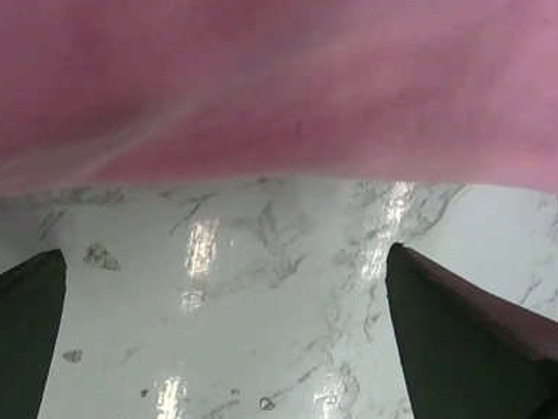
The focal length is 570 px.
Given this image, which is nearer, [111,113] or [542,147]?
[111,113]

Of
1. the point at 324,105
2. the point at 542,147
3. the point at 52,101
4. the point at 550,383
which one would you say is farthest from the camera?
the point at 542,147

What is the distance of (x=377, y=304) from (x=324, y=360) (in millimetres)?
27

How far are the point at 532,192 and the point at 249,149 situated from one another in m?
0.104

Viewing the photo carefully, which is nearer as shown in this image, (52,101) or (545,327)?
(545,327)

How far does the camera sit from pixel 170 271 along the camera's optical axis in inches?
6.42

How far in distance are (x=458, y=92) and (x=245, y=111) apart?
0.066m

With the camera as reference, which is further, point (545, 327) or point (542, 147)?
point (542, 147)

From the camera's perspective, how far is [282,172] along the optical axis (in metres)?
0.162

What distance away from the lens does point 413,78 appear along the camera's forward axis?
0.539 ft

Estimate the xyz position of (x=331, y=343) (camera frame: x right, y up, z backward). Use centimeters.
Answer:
(1.8, -4.6, -19.6)

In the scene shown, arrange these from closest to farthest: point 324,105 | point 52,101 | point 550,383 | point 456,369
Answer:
point 550,383
point 456,369
point 52,101
point 324,105

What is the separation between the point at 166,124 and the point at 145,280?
0.047 m

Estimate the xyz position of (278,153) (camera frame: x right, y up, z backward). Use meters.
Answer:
(0.000, 0.016, -0.159)

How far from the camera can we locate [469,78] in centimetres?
17.1

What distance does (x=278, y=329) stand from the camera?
0.185 m

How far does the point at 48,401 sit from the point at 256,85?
0.371 feet

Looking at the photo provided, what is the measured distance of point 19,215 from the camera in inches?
5.56

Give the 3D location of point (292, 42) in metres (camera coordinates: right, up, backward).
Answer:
(0.003, 0.044, -0.147)

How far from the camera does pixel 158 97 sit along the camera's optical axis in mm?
137

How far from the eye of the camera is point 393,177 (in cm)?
17.6

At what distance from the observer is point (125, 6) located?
0.421 ft

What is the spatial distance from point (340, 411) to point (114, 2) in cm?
16.0
